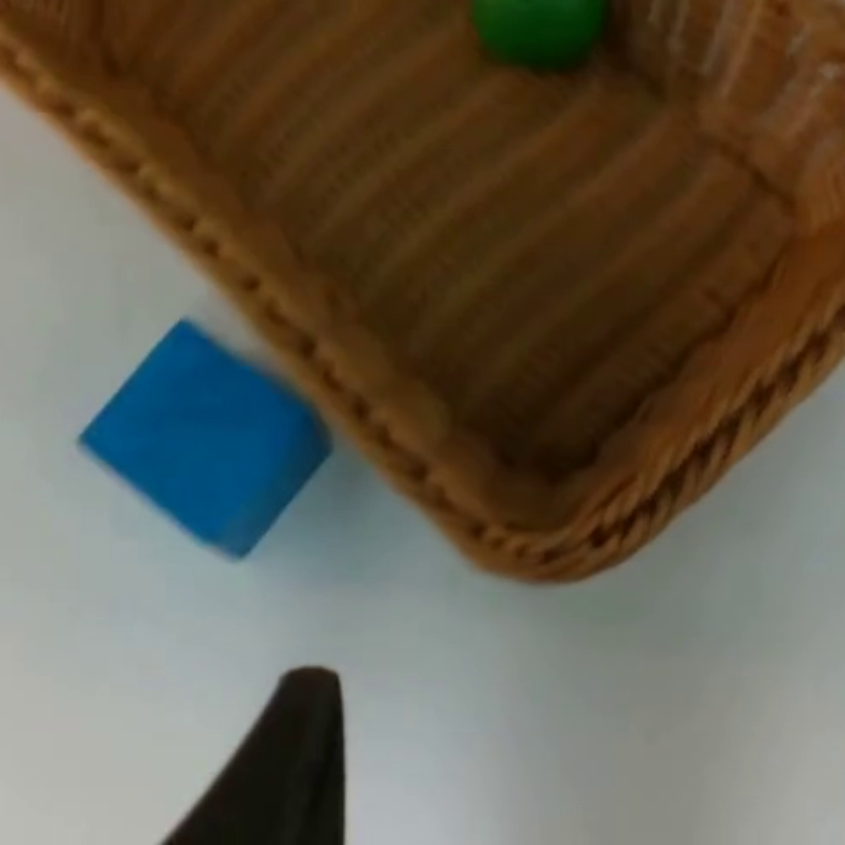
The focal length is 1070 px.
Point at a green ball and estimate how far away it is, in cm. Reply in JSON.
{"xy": [536, 27], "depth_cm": 33.5}
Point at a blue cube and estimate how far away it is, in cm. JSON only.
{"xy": [201, 435], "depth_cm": 30.4}
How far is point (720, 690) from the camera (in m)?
0.33
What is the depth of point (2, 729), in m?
0.34
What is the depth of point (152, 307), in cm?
36.5
